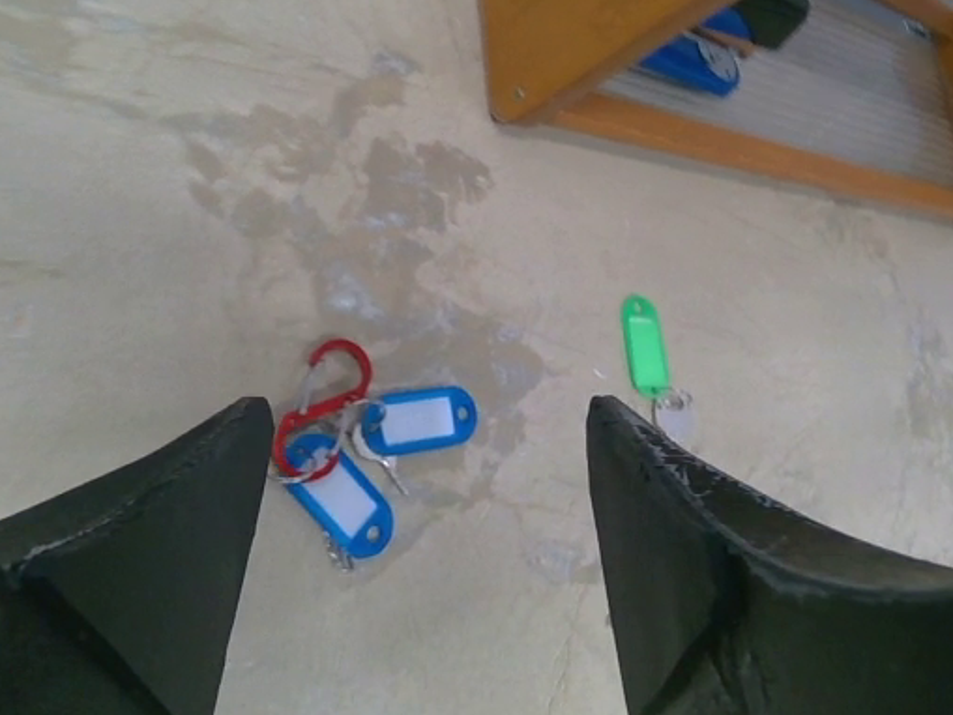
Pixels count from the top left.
Q1. Hey, how wide's the blue-tagged key @ (407, 423), in m? Digits only.
A1. 0.022

Q2. Can you tell how far the green-tagged key @ (639, 317) is from the camera, in m? Digits only.
A2. 0.343

